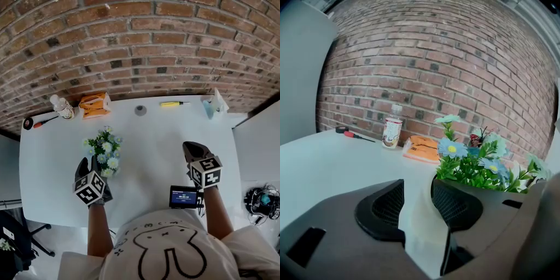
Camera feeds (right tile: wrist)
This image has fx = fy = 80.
lens-to-surface at 427,136 distance - 39 centimetres
the surface at 399,70 depth value - 31 centimetres
direct distance the surface at 372,68–the surface at 427,136 - 45 centimetres
Distance (the surface at 419,93, the surface at 428,119) - 12 centimetres
3D distance between the surface at 380,118 and the surface at 467,90 - 44 centimetres
